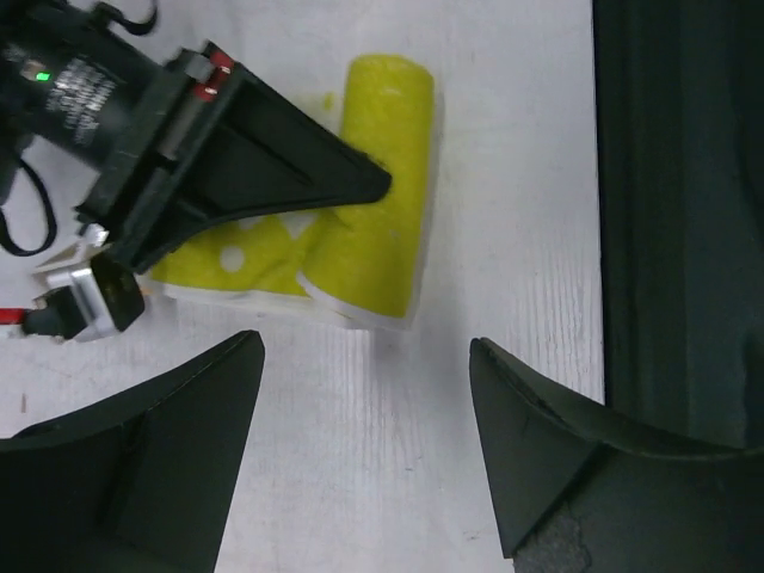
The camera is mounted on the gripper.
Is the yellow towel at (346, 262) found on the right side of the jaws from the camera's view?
no
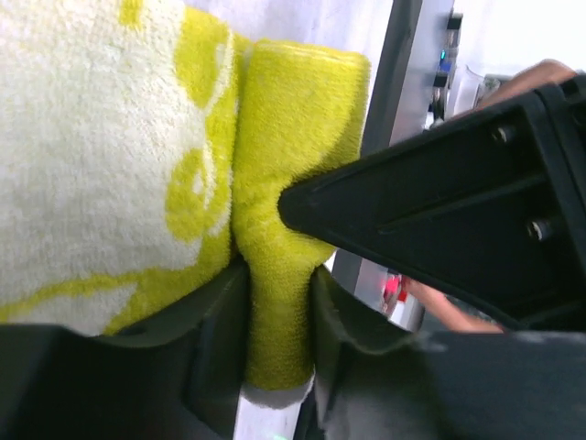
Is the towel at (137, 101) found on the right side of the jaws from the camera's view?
no
